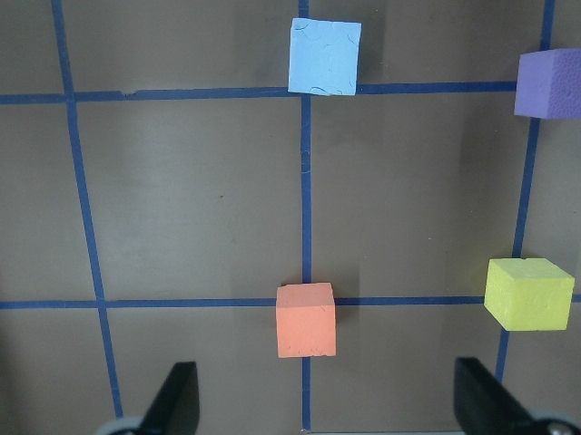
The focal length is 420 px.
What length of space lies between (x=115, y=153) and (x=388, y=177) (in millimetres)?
292

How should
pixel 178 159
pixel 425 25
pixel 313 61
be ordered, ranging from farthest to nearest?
pixel 178 159 > pixel 425 25 > pixel 313 61

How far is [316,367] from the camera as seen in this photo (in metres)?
0.519

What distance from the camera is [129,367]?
1.723 feet

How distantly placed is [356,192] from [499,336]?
0.250 m

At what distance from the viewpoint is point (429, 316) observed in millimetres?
497

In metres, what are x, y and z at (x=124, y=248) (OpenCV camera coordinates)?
(-0.191, 0.036, 0.481)

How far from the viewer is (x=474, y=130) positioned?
0.437m

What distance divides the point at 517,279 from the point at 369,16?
11.76 inches

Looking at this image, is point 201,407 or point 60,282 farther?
point 201,407

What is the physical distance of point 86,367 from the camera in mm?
526

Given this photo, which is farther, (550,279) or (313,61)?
(550,279)

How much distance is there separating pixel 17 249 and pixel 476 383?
1.689ft

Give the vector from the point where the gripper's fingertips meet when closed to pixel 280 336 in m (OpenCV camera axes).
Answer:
(-0.024, 0.066, 0.278)

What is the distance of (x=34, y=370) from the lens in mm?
529

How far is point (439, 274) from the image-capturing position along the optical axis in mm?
482

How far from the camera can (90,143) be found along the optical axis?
17.65 inches

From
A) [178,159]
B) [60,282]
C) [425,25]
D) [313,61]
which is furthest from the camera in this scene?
[60,282]

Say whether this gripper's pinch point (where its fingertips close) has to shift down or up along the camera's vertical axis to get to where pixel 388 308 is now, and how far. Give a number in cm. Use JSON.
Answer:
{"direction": "down", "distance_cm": 4.9}

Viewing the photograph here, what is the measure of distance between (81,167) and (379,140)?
0.320 metres

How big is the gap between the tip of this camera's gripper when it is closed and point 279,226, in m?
0.315

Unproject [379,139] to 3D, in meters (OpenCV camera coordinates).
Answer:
(0.091, -0.082, 0.441)

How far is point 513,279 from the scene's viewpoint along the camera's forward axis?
1.388 ft

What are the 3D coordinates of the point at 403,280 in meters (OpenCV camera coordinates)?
(0.128, 0.072, 0.485)

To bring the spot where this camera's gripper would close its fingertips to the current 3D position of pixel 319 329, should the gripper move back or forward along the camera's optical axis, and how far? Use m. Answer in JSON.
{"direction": "forward", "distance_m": 0.275}

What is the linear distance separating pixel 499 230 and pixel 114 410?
0.521m
